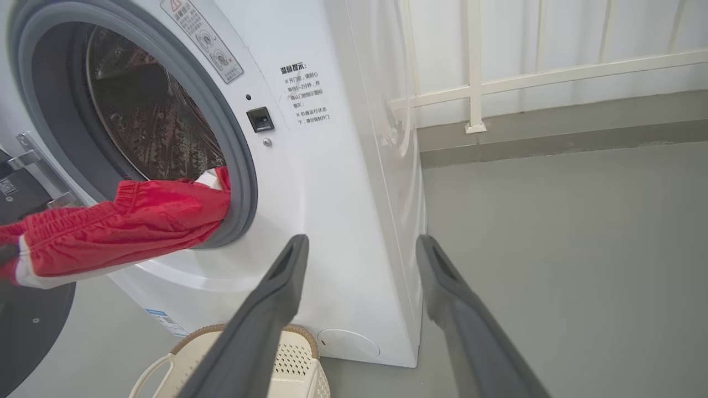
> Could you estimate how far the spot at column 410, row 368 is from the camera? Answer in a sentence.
It's roughly 17.8 in from the lens.
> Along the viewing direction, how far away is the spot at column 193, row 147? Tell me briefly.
Maybe 23.7 in.
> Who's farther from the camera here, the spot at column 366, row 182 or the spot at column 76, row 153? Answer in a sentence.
The spot at column 76, row 153 is the more distant one.
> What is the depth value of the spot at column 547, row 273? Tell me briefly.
21.2 in, roughly.
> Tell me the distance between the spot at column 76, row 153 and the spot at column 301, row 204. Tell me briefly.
About 13.9 in, straight-line.
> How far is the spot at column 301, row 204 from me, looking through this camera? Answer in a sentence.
It's about 11.4 in away.
